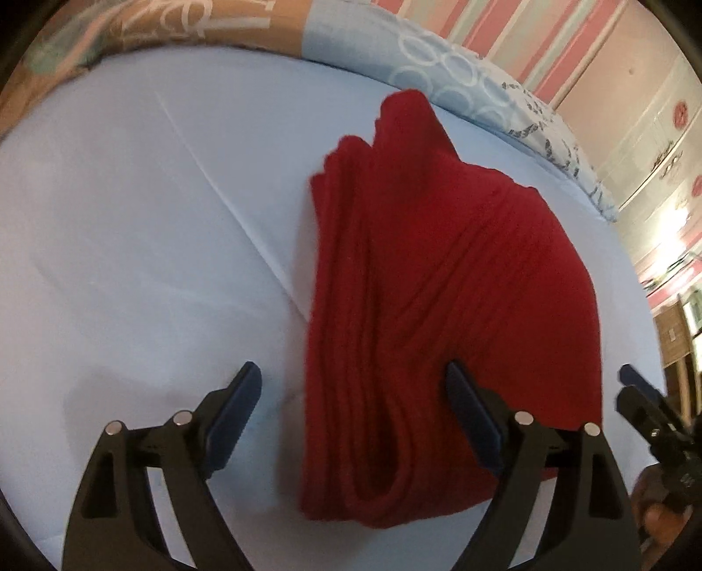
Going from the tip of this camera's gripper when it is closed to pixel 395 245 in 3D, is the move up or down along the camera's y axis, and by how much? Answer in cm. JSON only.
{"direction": "up", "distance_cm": 5.5}

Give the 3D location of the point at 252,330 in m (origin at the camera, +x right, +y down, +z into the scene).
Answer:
(-0.051, 0.022, 0.132)

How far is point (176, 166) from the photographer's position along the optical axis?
169mm

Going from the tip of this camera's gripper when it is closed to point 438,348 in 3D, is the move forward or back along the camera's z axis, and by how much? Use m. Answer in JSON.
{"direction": "back", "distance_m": 0.021}

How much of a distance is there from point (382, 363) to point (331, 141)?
0.23 m

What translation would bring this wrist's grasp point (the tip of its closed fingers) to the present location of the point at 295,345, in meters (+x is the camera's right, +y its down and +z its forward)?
(-0.028, -0.005, 0.007)

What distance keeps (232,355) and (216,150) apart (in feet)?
0.58

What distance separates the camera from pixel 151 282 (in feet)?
0.40

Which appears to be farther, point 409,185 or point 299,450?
point 409,185

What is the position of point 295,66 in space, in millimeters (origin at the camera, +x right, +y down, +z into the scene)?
(-98, -392, 354)

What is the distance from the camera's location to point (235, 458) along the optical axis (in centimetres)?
9.8

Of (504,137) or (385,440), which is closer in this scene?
(385,440)

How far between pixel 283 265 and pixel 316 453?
0.348ft

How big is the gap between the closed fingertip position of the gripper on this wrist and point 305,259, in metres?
0.07

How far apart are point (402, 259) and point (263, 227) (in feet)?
0.31

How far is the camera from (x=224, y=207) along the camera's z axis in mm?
165

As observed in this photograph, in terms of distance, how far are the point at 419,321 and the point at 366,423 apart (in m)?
0.05

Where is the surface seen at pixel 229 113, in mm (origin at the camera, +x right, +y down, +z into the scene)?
(-131, -189, 226)

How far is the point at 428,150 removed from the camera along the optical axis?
14.4 cm

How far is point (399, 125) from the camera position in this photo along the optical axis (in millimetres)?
136

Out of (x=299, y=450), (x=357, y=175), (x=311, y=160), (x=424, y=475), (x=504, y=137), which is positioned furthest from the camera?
(x=504, y=137)

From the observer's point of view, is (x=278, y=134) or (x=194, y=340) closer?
(x=194, y=340)

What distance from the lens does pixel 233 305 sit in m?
0.14

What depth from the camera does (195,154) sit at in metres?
0.18

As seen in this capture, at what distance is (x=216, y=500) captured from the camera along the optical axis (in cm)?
8.4

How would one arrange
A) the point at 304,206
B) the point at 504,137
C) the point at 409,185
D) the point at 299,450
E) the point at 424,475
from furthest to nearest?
1. the point at 504,137
2. the point at 304,206
3. the point at 409,185
4. the point at 299,450
5. the point at 424,475

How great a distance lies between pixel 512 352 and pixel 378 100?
1.359 ft
